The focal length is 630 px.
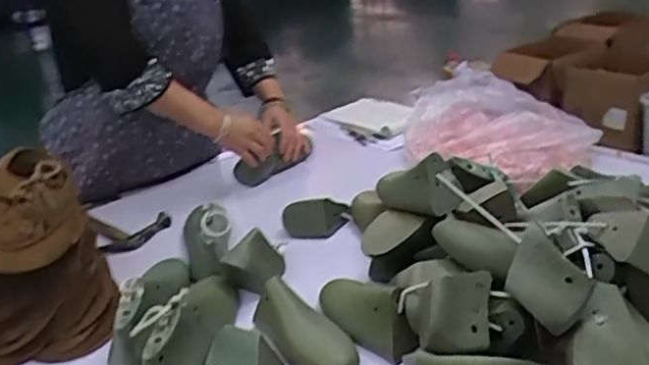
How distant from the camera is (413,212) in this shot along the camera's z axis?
0.924 meters

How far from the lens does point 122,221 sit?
136.1cm

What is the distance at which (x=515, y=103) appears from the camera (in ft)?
4.154

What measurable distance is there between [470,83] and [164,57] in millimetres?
646

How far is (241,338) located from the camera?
0.776 meters

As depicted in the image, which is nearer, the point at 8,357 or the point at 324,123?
the point at 8,357

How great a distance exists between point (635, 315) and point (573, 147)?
56.9 centimetres

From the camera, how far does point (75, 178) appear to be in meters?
1.256

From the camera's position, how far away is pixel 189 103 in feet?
3.989

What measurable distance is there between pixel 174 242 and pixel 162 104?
0.253 m

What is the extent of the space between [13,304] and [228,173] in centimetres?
70.7

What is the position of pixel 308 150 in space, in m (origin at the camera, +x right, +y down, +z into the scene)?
(-0.034, -0.070, 1.374)

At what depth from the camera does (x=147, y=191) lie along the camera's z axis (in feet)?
4.363

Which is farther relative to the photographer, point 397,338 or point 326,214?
point 326,214

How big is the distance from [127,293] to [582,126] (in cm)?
88.3

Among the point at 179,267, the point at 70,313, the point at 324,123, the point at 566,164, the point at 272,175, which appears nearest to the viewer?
the point at 70,313

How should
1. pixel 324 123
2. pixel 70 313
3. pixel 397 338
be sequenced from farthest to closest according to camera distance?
pixel 324 123
pixel 70 313
pixel 397 338

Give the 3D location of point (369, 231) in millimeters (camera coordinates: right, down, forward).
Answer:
(64, 69, 891)

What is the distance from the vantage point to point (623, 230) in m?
0.726

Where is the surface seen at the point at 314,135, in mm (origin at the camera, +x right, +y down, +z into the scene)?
(-22, -106, 1428)

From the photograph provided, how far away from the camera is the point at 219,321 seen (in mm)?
861

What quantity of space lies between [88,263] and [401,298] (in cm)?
45.3
